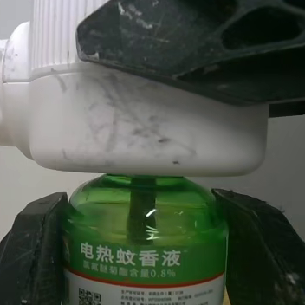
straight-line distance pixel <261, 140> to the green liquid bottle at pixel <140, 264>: 4 cm
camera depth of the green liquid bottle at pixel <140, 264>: 7 cm
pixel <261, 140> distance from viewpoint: 8 cm
